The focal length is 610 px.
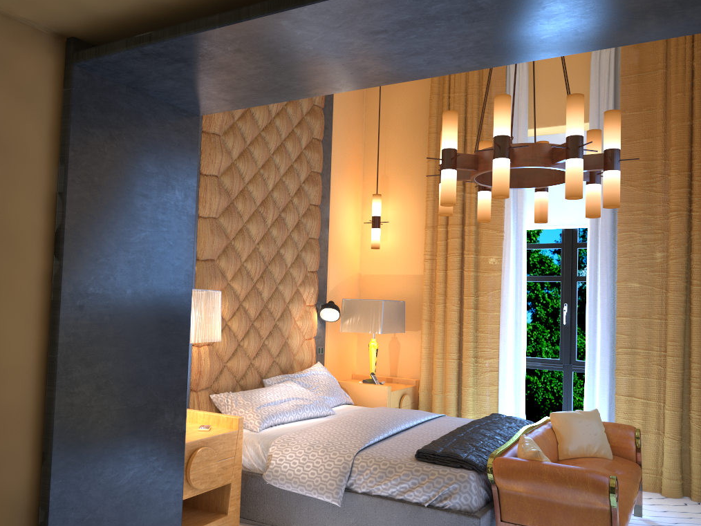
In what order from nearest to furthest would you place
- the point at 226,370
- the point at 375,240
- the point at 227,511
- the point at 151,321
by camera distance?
the point at 151,321 < the point at 227,511 < the point at 226,370 < the point at 375,240

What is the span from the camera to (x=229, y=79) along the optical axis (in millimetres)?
2074

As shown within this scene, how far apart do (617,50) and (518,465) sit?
375cm

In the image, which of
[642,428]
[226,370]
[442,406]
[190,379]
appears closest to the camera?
[190,379]

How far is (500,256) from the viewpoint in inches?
212

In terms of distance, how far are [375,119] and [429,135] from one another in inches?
30.3

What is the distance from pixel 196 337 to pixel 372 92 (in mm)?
3820

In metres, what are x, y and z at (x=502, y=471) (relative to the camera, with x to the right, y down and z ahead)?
(0.77, 1.05, 3.08)

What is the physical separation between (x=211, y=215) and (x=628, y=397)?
3498mm

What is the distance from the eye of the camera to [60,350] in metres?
1.93

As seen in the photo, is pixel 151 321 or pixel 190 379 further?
pixel 190 379

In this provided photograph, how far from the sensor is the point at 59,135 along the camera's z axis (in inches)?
78.0

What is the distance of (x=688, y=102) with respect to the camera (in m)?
4.73

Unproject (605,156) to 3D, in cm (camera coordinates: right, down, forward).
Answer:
(140, -58, 337)

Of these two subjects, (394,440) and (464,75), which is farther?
(464,75)

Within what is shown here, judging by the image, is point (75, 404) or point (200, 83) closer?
point (75, 404)

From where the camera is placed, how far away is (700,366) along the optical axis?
4.53 m

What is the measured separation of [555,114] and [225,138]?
292 centimetres

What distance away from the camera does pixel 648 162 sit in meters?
4.88

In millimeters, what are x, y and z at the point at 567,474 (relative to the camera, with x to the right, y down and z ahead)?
(1046, 1021, 2933)

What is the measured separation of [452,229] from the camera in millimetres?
5564

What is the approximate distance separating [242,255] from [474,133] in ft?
8.03

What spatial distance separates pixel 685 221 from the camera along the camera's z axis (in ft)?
15.3
